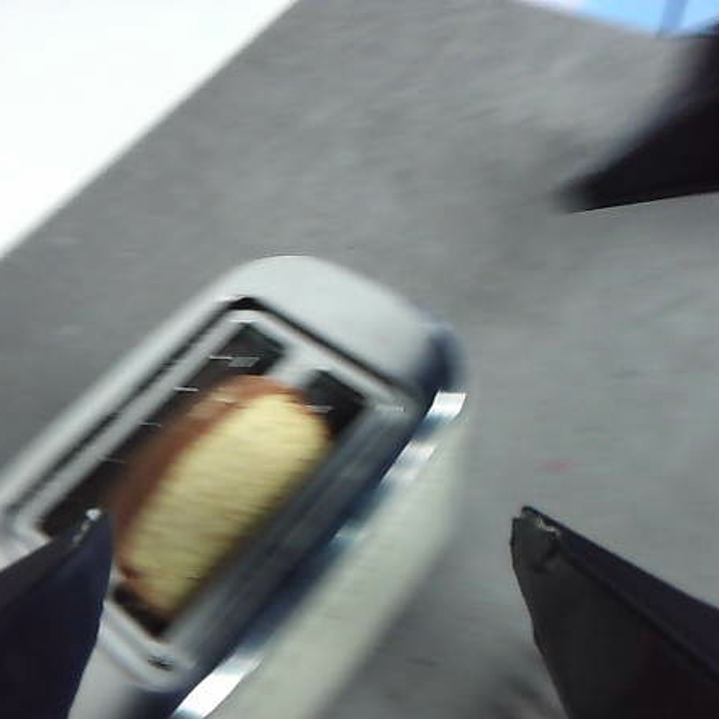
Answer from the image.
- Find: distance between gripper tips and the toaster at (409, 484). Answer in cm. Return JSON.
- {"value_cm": 20}
